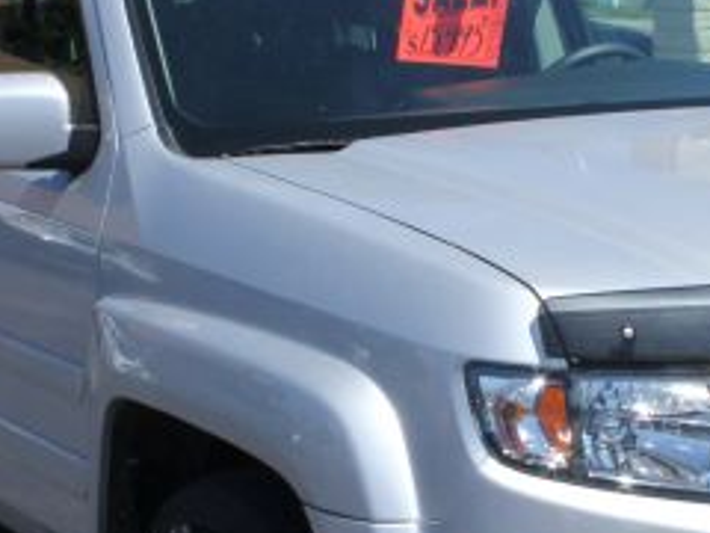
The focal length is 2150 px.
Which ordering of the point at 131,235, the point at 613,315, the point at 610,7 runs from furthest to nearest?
the point at 610,7 → the point at 131,235 → the point at 613,315

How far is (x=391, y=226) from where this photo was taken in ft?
11.7

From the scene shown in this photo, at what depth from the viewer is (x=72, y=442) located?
14.2 feet

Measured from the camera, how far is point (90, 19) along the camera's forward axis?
14.6ft

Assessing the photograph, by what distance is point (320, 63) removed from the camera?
441 centimetres

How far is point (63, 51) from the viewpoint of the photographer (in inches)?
183

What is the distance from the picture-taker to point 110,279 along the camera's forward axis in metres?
4.12

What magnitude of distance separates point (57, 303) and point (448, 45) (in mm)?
971

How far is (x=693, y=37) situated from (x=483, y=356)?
1914 millimetres

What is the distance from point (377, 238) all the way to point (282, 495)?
50 centimetres

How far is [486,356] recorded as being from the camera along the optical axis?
10.6 feet

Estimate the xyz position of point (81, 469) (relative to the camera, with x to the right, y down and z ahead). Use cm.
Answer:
(-54, 40, 430)

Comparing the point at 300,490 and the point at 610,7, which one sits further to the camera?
the point at 610,7

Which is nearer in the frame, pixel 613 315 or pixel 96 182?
pixel 613 315

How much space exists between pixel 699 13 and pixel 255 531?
1.99 metres

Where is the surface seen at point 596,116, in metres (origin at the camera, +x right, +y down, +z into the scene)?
(0.49, -0.31, 4.40)

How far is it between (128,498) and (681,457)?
136cm

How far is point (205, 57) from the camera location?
14.3ft

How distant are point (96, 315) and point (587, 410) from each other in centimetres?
124

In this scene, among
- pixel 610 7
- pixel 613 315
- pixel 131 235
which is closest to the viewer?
pixel 613 315

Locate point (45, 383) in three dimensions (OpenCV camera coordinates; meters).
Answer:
(-0.63, 0.24, 4.42)

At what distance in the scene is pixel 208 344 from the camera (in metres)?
3.75

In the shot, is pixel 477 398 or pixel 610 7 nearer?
pixel 477 398
